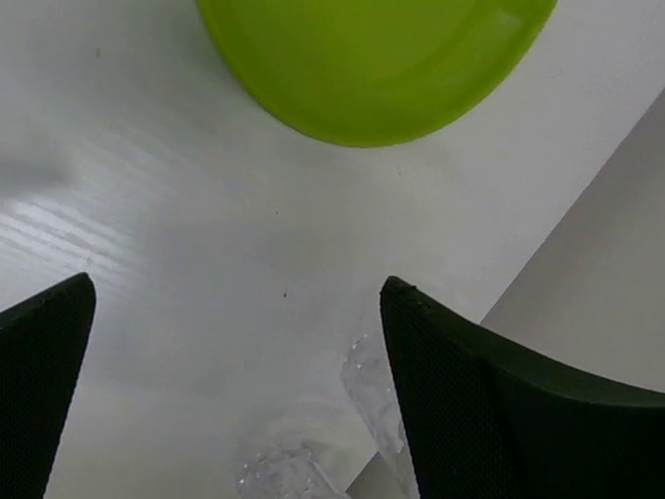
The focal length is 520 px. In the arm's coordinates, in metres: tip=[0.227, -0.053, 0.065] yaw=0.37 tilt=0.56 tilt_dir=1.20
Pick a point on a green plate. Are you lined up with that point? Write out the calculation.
Green plate: at (367, 20)
Spot straight below the gripper: (185, 211)
Offset right in the image ≈ 0.067 m
Offset up in the image ≈ 0.065 m
Image right, in the arm's axes = (cos(yaw), sin(yaw)) = (cos(0.37), sin(0.37)) = (0.932, 0.362)
Image up, in the arm's axes = (-sin(yaw), cos(yaw)) = (-0.362, 0.932)
Move = offset right · image right + offset up · image up = 0.067 · (0.932, 0.362) + 0.065 · (-0.362, 0.932) = (0.039, 0.085) m
New position = tip + move = (0.227, -0.053) + (0.039, 0.085) = (0.266, 0.032) m
Length of the move = √(0.039² + 0.085²) = 0.094 m
Lined up (within 0.02 m)? 0.094 ≥ 0.02, so no
